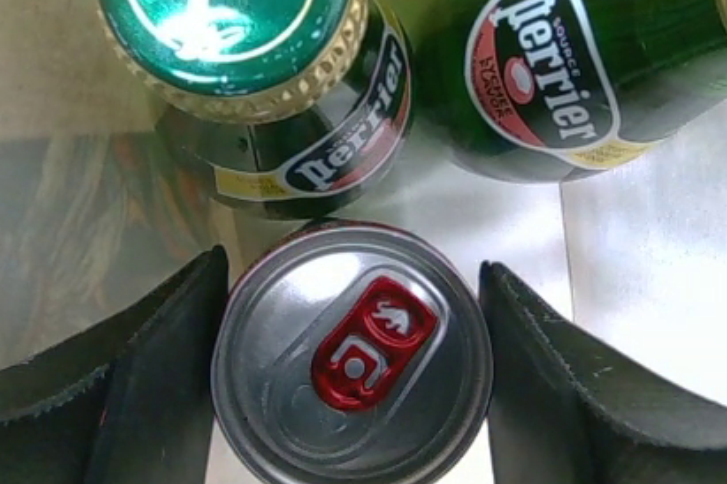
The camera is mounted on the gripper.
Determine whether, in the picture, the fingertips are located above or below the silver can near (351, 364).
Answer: above
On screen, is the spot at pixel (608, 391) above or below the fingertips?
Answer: below
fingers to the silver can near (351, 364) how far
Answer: 3.1 centimeters
